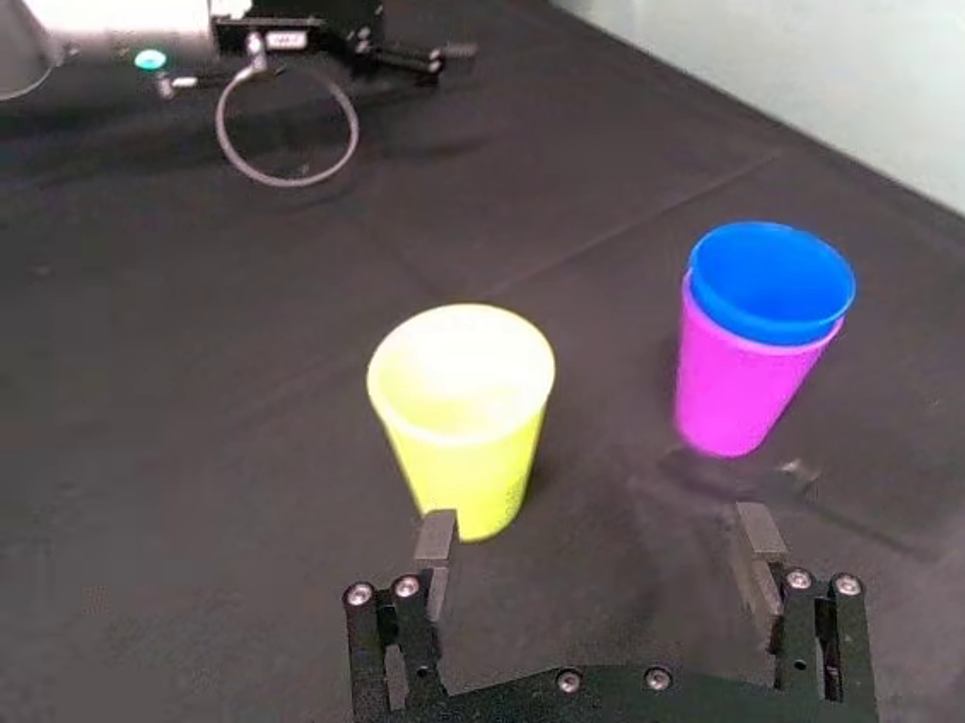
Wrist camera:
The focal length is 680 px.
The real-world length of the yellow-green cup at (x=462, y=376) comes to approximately 85 mm.
